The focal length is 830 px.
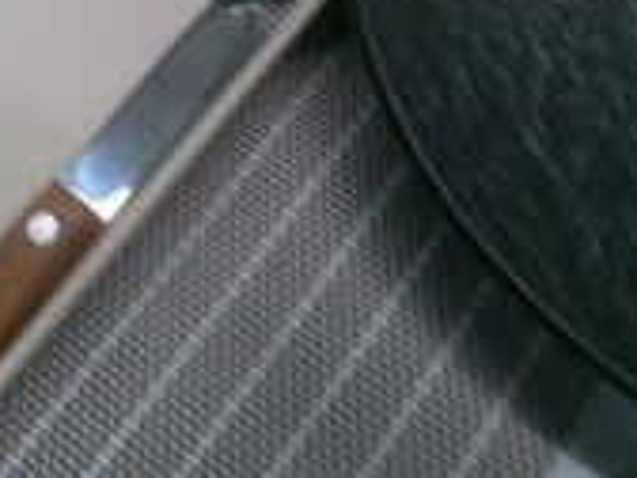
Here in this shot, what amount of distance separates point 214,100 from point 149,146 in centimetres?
1.7

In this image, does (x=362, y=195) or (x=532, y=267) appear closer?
(x=532, y=267)

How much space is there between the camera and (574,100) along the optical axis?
0.17m

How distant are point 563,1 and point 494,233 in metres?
0.06

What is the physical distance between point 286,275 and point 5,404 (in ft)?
0.19

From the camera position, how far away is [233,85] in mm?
169

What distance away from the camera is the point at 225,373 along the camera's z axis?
15.5cm

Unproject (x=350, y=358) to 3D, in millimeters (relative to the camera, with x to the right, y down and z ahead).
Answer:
(5, 22, 159)

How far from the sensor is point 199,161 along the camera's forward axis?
168mm

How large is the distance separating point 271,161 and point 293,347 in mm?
38

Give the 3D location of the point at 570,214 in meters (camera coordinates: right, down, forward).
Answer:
(0.043, -0.005, 0.155)

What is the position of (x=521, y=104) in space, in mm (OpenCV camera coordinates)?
(37, -26, 162)

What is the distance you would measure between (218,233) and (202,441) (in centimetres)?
4.0

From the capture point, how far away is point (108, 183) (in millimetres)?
155

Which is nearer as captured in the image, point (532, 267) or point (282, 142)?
point (532, 267)

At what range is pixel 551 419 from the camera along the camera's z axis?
6.29 inches

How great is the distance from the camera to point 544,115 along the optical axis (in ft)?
0.53

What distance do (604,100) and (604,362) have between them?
54 millimetres

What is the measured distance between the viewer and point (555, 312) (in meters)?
0.14

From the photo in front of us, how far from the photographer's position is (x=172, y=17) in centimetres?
17.9
